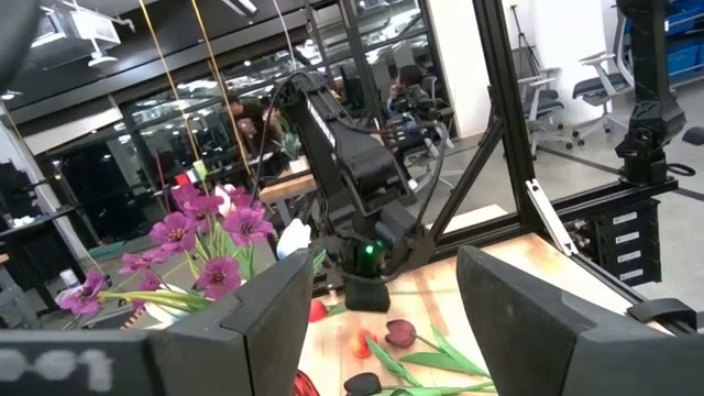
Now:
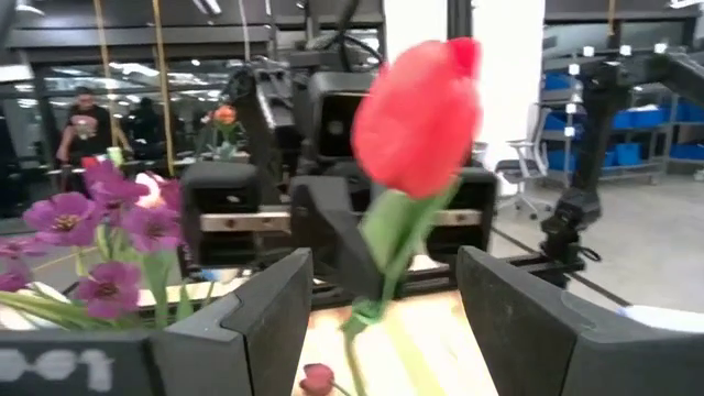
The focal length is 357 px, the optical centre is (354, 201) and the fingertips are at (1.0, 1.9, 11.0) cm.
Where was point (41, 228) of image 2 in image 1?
[162, 241]
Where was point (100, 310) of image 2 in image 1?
[214, 294]
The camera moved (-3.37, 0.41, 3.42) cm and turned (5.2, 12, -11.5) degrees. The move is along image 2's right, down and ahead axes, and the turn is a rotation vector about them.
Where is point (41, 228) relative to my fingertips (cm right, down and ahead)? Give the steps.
Same point in image 1: (162, 241)
Lens distortion: small
Without the rotation = (162, 241) rotated by (-5.2, -12, 11.5) degrees = (40, 229)
Parallax in x = 40 − 41 = -1 px, too small to triangulate
Estimated depth ≈ 19.2 cm
Right of the camera ≈ -17.1 cm
Down from the camera ≈ 1.5 cm
From the fingertips = (right, down, depth) − fingertips = (-17.1, 1.5, 19.2) − (1.0, 1.9, 11.0) = (-18.1, -0.4, 8.2) cm
Is that point where the fingertips would close? no
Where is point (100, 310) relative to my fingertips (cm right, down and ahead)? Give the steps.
Same point in image 1: (214, 294)
Lens distortion: small, but the parallax is too slight for a reliable depth
Estimated depth ≈ 20.7 cm
Right of the camera ≈ -14.9 cm
Down from the camera ≈ 6.4 cm
From the fingertips = (right, down, depth) − fingertips = (-14.9, 6.4, 20.7) − (1.0, 1.9, 11.0) = (-15.9, 4.5, 9.7) cm
Is that point where the fingertips would close? no
